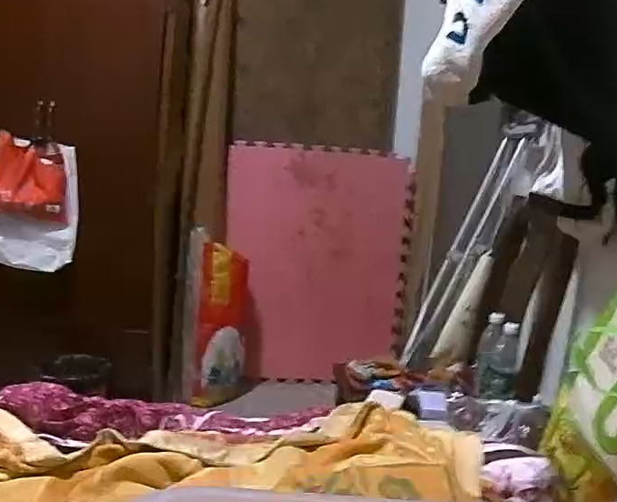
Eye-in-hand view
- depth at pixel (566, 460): 1.073 m
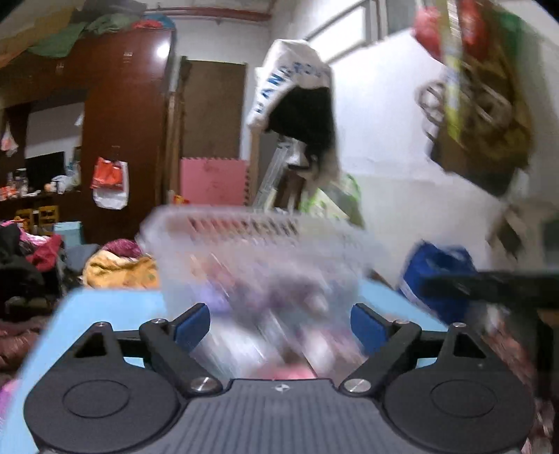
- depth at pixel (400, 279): 0.782 m
